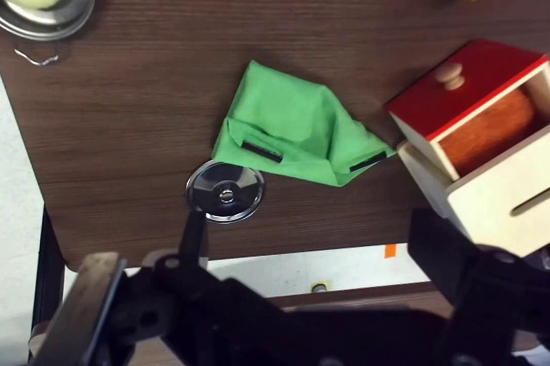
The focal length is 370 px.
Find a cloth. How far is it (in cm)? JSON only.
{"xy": [296, 116], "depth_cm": 39.6}
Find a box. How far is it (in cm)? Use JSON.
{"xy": [497, 203], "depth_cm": 36.4}
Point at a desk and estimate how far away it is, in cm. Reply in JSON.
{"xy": [135, 126], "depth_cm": 40.2}
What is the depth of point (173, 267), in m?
0.115
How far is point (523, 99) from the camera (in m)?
0.352
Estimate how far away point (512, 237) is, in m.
0.390
